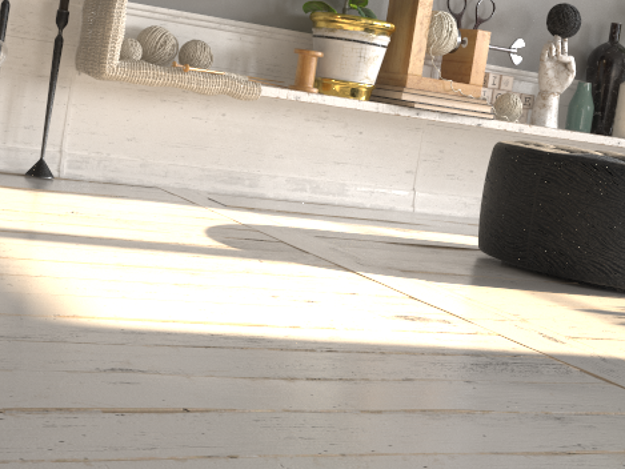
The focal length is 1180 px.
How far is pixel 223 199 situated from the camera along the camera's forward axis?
3.86 metres

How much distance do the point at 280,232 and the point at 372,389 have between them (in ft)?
5.19

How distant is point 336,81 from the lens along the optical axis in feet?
12.9

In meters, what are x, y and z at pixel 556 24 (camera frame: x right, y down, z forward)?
(0.93, -0.80, 4.42)

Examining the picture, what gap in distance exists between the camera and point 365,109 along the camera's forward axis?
3.98m

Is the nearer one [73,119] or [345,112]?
[73,119]

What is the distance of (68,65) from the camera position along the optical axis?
12.4 ft

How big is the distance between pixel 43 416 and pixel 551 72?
3.40 metres

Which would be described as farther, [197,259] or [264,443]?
[197,259]

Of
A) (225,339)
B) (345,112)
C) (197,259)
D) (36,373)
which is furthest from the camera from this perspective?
(345,112)

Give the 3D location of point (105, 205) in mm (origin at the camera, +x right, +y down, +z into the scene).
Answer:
(-571, -81, 3263)

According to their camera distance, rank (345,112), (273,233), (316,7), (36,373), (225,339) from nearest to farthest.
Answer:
1. (36,373)
2. (225,339)
3. (273,233)
4. (316,7)
5. (345,112)

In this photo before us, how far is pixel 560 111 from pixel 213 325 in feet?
10.1

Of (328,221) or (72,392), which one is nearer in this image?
(72,392)

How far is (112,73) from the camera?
11.6 ft

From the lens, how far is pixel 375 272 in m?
2.80

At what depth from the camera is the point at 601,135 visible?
461 cm

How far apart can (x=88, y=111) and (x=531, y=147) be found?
148cm

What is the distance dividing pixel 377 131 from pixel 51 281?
239cm

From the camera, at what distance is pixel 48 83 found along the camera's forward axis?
3770 millimetres

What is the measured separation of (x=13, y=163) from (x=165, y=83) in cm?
57

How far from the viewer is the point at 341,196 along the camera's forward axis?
4.33 metres

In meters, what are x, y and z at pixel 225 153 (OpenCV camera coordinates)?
(-0.30, -0.28, 4.10)
